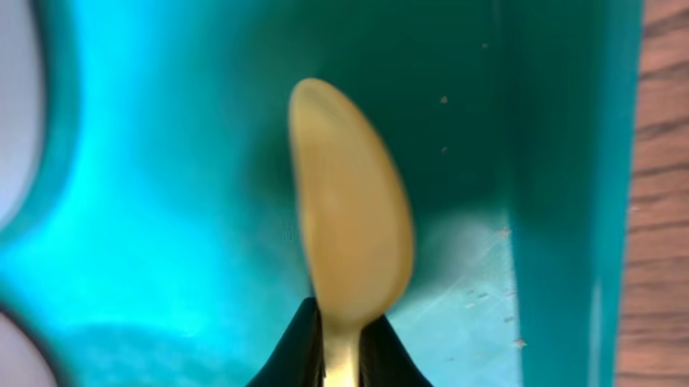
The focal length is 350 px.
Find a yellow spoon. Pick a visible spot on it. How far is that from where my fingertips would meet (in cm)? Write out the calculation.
Where the fingertips would meet: at (340, 320), depth: about 9.5 cm
Yellow spoon: at (355, 218), depth: about 8.4 cm
Forward = object depth - fingertip depth = 8.4 - 9.5 = -1.1 cm
Right of the fingertips: about 0.4 cm
Down from the fingertips: about -2.8 cm
Straight-line distance = sqrt(forward^2 + right^2 + down^2) = sqrt((-1.1)^2 + 0.4^2 + (-2.8)^2) = 3.0 cm
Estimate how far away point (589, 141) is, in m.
0.068
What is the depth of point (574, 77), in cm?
6.5
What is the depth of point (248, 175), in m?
0.089
